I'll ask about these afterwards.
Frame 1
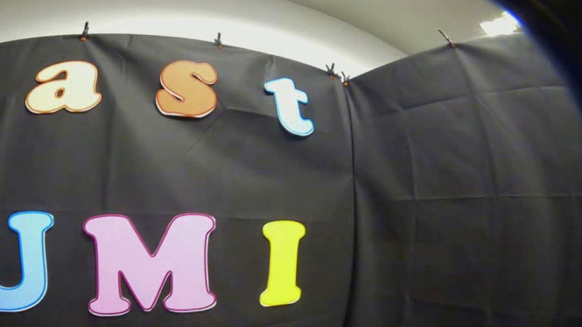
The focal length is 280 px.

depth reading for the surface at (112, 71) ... 66.9 cm
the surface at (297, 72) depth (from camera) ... 105.6 cm
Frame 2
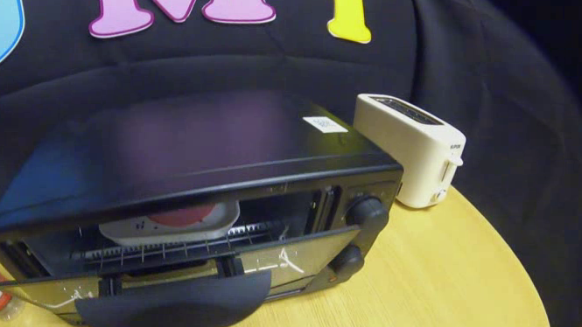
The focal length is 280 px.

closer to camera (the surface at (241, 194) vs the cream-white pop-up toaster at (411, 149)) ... The surface at (241, 194)
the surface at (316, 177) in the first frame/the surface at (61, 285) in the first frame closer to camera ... The surface at (61, 285) in the first frame
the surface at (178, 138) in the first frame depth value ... 70.7 cm
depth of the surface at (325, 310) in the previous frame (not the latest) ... 80.4 cm
